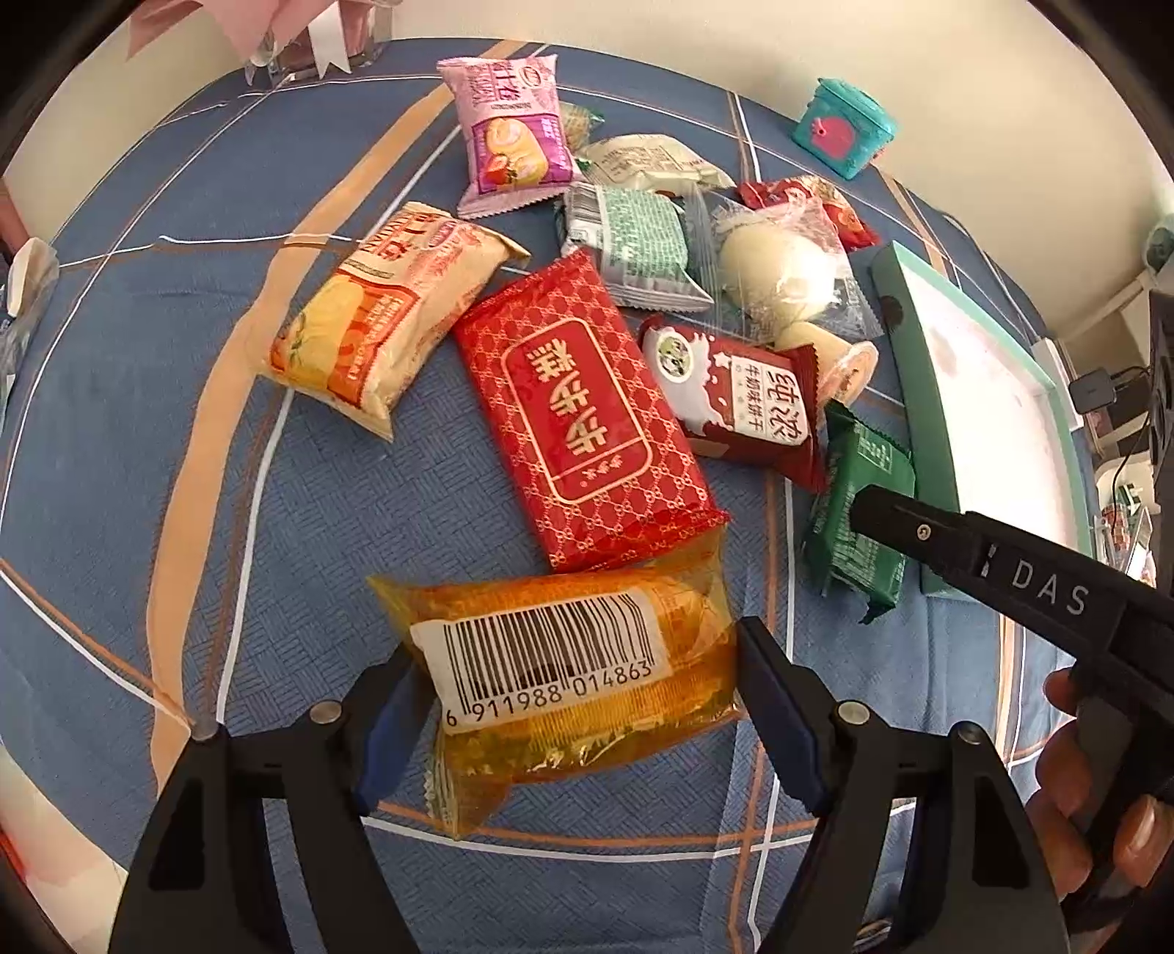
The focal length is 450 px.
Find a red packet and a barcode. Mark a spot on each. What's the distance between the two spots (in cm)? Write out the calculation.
Red packet: pixel (596, 455), depth ≈ 13.5 cm
Barcode: pixel (519, 664), depth ≈ 8.8 cm
Offset in the image plane ≈ 5.0 cm
Depth offset = 13.5 - 8.8 = 4.7 cm
Straight-line distance = √(offset in the image plane² + depth offset²) = √(5.0² + 4.7²) = 6.9 cm
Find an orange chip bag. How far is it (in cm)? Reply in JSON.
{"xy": [556, 677], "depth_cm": 8.9}
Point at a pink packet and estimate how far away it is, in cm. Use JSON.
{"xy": [519, 150], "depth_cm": 15.8}
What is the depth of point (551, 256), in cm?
17.7
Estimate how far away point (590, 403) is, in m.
0.138
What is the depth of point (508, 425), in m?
0.142
